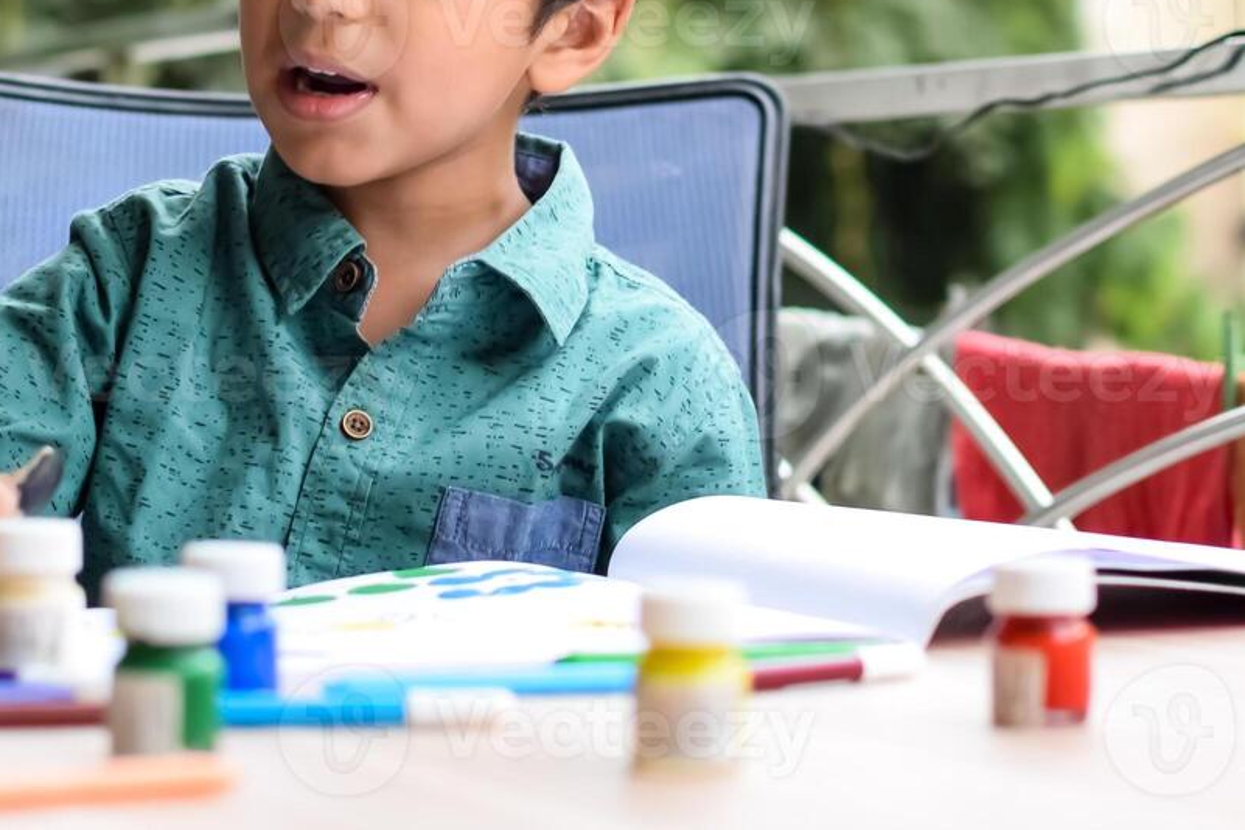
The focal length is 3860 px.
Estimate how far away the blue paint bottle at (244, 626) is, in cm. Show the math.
Edges: (232, 540), (233, 692)
Physical size ≈ 4.1 cm
Size in the image = sqrt((233 - 232)^2 + (692 - 540)^2) = 152 px
Distance from the camera = focal length * physical size / size in the image = 3860 * 4.1 / 152 = 104.1 cm
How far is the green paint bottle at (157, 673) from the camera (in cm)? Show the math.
Edges: (163, 566), (170, 753)
Physical size ≈ 4.7 cm
Size in the image = sqrt((170 - 163)^2 + (753 - 566)^2) = 187 px
Distance from the camera = focal length * physical size / size in the image = 3860 * 4.7 / 187 = 97.0 cm
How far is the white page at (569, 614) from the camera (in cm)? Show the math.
Edges: (282, 669), (859, 628)
Physical size ≈ 17.5 cm
Size in the image = sqrt((859 - 282)^2 + (669 - 628)^2) = 578 px
Distance from the camera = focal length * physical size / size in the image = 3860 * 17.5 / 578 = 116.9 cm
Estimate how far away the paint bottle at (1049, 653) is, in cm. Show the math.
Edges: (1042, 556), (1042, 728)
Physical size ≈ 4.7 cm
Size in the image = 728 - 556 = 172 px
Distance from the camera = focal length * physical size / size in the image = 3860 * 4.7 / 172 = 105.5 cm
